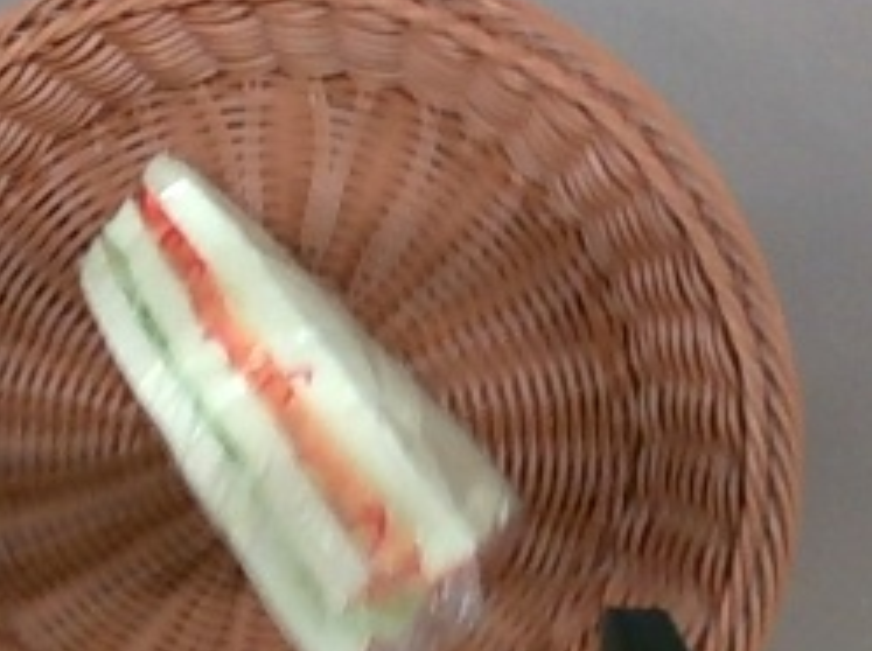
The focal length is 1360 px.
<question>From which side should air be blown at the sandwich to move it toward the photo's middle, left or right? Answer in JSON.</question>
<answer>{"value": "left"}</answer>
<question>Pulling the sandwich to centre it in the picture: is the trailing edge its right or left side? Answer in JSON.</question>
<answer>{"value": "left"}</answer>
